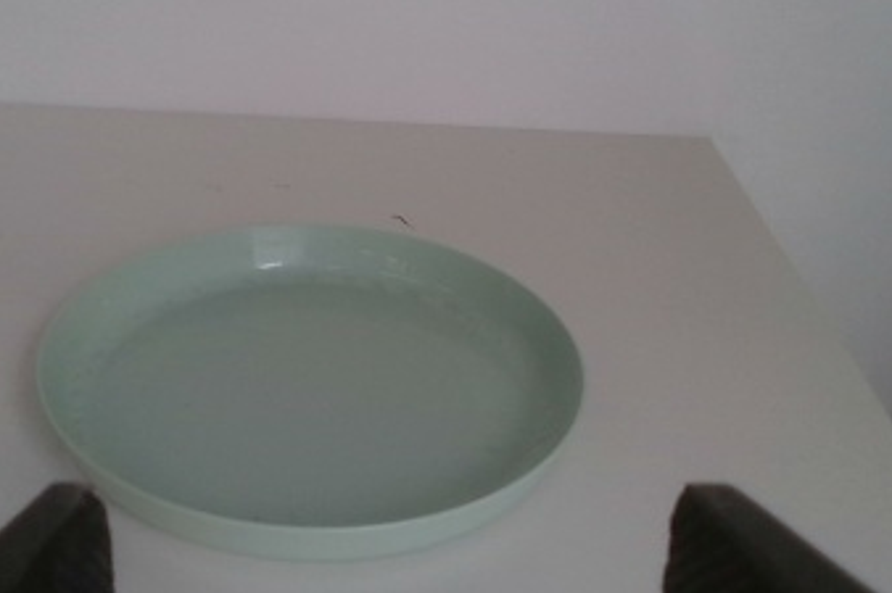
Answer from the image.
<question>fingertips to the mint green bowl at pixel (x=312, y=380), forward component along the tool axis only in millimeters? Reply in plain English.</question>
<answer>Around 284mm to go.</answer>
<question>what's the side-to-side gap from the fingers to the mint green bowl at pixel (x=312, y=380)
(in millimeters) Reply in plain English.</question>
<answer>Around 15mm to the left.</answer>
